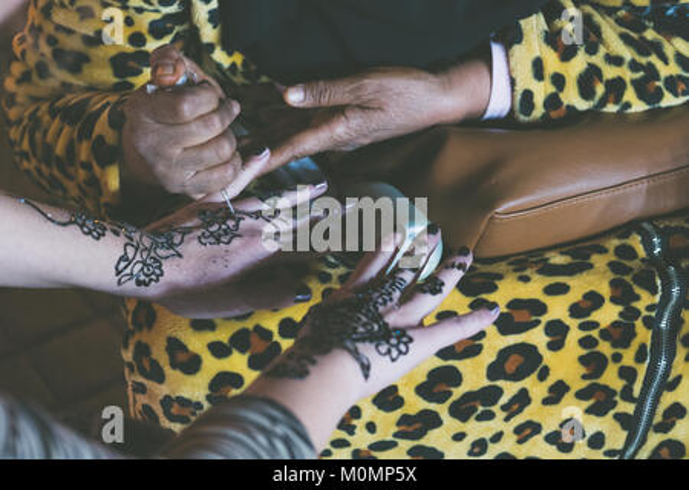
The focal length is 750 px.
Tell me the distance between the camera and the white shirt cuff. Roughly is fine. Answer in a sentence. From the viewpoint of this photo, the white shirt cuff is 70 cm away.
